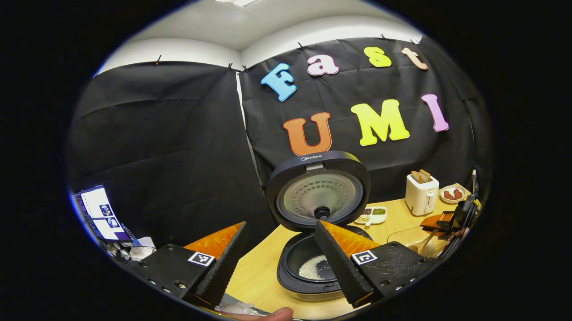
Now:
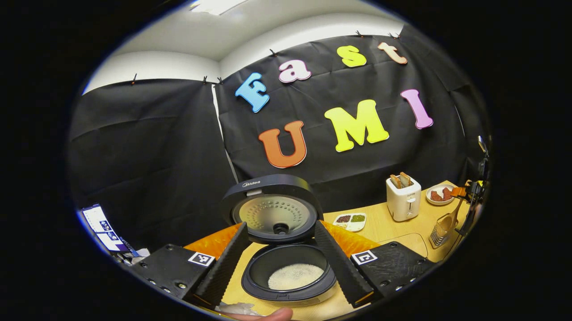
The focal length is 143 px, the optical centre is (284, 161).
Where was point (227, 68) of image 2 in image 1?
[249, 58]
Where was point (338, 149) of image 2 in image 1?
[361, 143]
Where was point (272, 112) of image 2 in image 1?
[299, 102]
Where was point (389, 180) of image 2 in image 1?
[409, 176]
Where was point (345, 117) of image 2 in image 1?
[370, 113]
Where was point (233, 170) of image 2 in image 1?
[253, 157]
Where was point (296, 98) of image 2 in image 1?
[324, 91]
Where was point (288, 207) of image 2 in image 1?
[337, 188]
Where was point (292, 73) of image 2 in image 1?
[320, 67]
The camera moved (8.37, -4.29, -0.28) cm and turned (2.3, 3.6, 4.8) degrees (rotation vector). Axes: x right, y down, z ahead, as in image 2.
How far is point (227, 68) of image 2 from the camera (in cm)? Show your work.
Same point in image 1: (249, 58)
Lens distortion: too large to triangulate
Estimated depth ≈ 137.6 cm
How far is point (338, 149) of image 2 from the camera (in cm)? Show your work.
Same point in image 1: (361, 143)
Lens distortion: too large to triangulate
Estimated depth ≈ 72.5 cm
